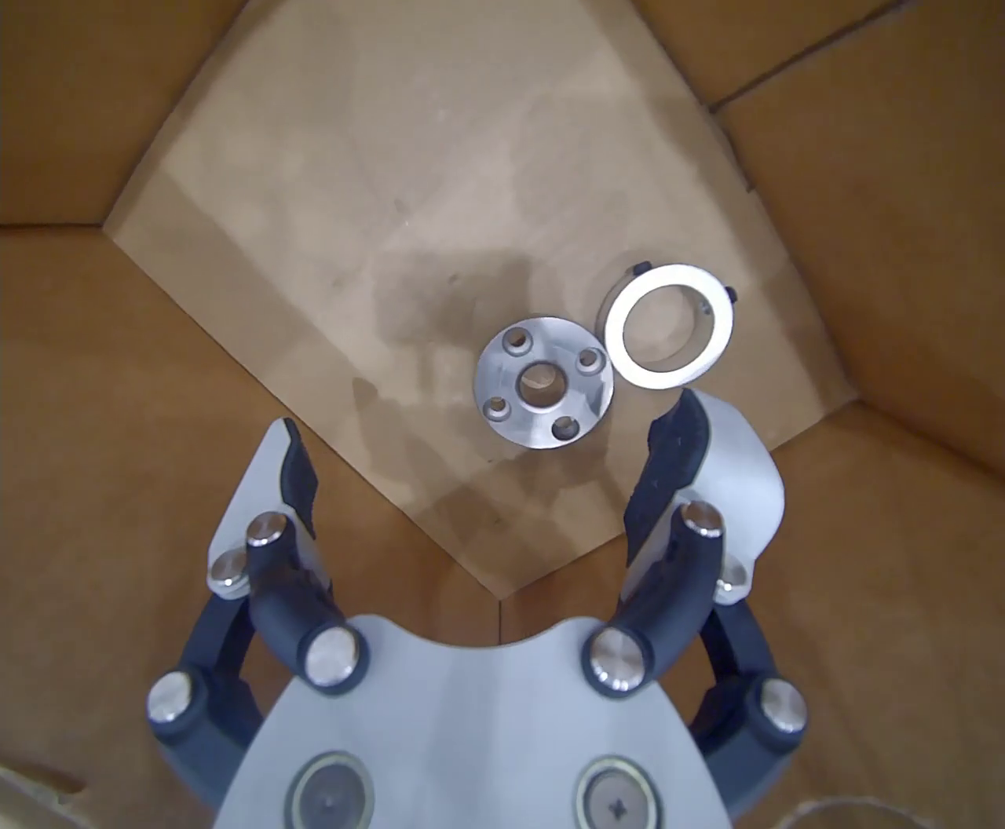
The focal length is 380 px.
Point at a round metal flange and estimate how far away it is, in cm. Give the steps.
Pixel: (563, 401)
Opposite edges: (474, 383), (613, 383)
Apparent size = 613 − 474 = 139 px
Real size ≈ 5.6 cm
Depth = focal length × real size ÷ apparent size = 380 × 5.6 ÷ 139 = 15.3 cm
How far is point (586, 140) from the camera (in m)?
0.135
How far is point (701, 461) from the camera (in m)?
0.083
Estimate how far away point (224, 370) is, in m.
0.169
